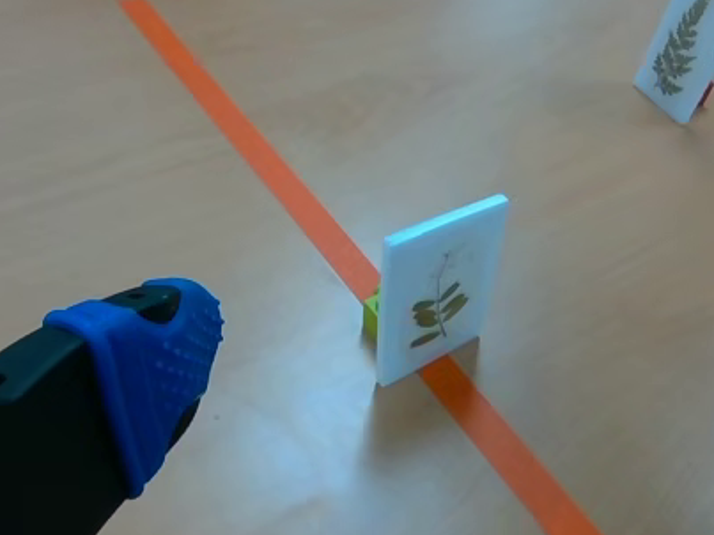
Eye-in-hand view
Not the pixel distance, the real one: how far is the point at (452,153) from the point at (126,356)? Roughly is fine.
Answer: My estimate is 36cm.
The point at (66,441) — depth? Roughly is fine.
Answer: Maybe 9cm.
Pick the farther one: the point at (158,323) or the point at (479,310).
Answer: The point at (479,310) is the farther one.
